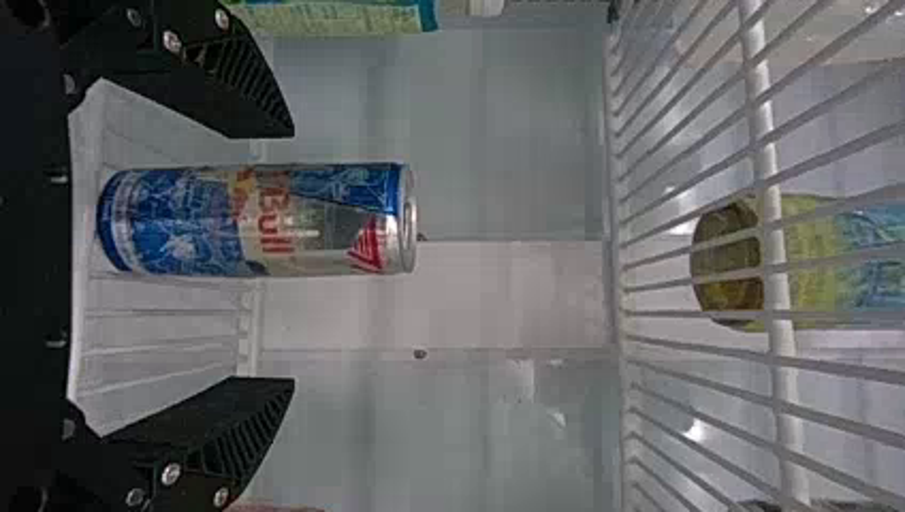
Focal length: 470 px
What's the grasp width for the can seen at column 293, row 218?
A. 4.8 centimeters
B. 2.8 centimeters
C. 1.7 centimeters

A. 4.8 centimeters

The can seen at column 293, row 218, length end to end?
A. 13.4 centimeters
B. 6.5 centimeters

A. 13.4 centimeters

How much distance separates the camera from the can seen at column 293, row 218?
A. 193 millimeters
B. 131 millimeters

A. 193 millimeters

